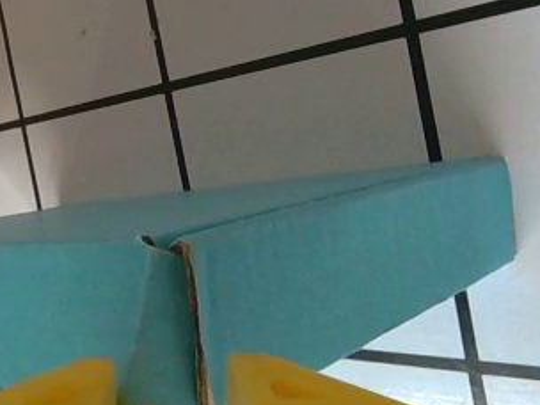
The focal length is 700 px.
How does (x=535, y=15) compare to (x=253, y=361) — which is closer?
(x=253, y=361)

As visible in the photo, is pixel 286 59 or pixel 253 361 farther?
pixel 286 59

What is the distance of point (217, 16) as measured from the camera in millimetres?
245

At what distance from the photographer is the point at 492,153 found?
0.203m

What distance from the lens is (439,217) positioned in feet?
0.544

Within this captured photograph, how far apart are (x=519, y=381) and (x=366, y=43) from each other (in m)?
0.105

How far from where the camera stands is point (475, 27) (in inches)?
7.76

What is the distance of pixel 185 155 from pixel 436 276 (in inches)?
5.08

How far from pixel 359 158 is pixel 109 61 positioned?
11.7 cm

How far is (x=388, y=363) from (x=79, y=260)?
0.490 ft

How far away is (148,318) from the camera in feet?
0.331

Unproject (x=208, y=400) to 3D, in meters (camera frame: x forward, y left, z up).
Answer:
(0.104, 0.009, -0.028)

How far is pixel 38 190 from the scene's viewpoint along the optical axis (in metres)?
0.330

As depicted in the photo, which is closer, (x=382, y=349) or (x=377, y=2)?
(x=377, y=2)

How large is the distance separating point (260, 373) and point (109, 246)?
0.034m

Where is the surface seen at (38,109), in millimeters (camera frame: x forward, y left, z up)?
(317, 109, 44)

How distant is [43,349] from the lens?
0.115m

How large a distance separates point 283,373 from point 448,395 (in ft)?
0.509

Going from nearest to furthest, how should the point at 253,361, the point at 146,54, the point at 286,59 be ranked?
the point at 253,361, the point at 286,59, the point at 146,54

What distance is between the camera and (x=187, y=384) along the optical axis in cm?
10.3

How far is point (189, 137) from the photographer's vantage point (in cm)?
26.5

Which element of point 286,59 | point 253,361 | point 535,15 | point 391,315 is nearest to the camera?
point 253,361

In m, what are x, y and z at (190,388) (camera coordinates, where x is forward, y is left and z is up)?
(0.103, 0.012, -0.027)
